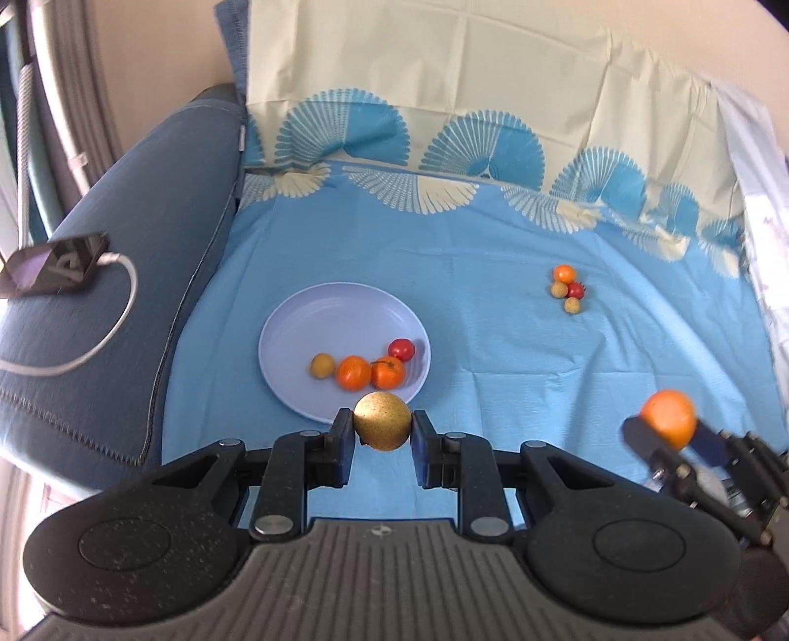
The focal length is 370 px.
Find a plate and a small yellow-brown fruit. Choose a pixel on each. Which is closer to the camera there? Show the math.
Plate: pixel (338, 319), depth ≈ 45.3 cm
Small yellow-brown fruit: pixel (382, 417), depth ≈ 12.9 cm
Compare the depths: 12.9 < 45.3
Answer: small yellow-brown fruit
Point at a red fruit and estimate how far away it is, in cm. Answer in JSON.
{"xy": [576, 290], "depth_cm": 52.2}
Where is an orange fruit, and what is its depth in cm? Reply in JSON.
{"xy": [669, 412], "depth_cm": 15.1}
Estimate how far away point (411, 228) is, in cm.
59.1
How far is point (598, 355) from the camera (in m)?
0.465
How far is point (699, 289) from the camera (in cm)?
59.8
